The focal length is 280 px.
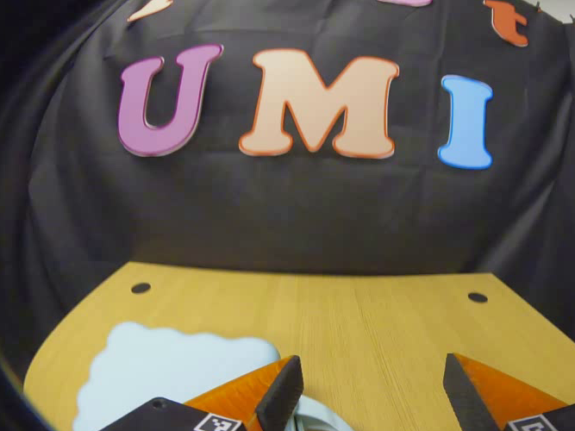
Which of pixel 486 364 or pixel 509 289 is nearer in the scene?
pixel 486 364

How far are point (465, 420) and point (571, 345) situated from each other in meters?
0.560

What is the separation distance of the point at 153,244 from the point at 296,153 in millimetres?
490

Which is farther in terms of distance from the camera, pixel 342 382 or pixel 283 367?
pixel 342 382

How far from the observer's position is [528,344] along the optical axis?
0.323 metres

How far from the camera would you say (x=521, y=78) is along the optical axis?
0.503 m

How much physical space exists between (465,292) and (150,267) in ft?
2.876

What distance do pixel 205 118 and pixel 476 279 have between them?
859 mm

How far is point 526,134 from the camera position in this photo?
1.792 ft

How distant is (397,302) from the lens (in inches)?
21.46

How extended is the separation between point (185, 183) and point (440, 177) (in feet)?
2.078

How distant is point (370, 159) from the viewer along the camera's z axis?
610 millimetres

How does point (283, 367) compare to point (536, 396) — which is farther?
point (283, 367)

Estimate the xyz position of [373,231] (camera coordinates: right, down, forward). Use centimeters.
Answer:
(21.4, 4.4, 66.3)

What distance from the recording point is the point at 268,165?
63.4 centimetres

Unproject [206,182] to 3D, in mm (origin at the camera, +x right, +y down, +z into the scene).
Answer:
(-203, -93, 657)

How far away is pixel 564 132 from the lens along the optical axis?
19.58 inches

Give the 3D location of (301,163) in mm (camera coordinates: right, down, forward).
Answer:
(27, -135, 627)

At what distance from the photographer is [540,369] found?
0.249m

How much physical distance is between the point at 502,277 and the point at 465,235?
0.707 ft

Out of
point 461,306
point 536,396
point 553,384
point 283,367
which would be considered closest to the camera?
point 536,396

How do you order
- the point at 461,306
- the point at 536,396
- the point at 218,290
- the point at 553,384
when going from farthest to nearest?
the point at 218,290 > the point at 461,306 > the point at 553,384 > the point at 536,396

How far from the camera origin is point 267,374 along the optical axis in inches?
4.64
